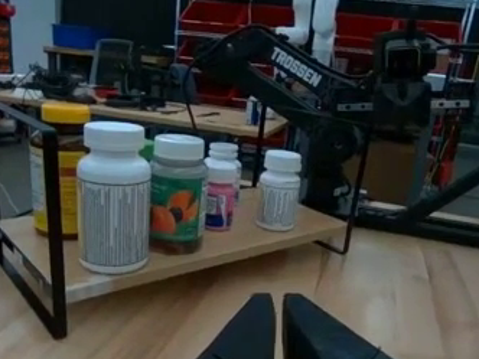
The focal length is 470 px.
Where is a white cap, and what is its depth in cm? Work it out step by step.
Pixel: (116, 137)
Edge pixels: (84, 136), (143, 136)
Size in the image = 143 - 84 = 59 px
Physical size ≈ 4.8 cm
Distance = focal length * physical size / size in the image = 470 * 4.8 / 59 = 38.2 cm
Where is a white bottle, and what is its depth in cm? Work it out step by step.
Pixel: (113, 169)
Edge pixels: (78, 197), (149, 197)
Size in the image = 149 - 78 = 71 px
Physical size ≈ 6.0 cm
Distance = focal length * physical size / size in the image = 470 * 6.0 / 71 = 39.7 cm
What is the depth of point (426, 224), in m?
0.76
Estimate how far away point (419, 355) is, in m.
0.44
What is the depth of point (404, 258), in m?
0.67
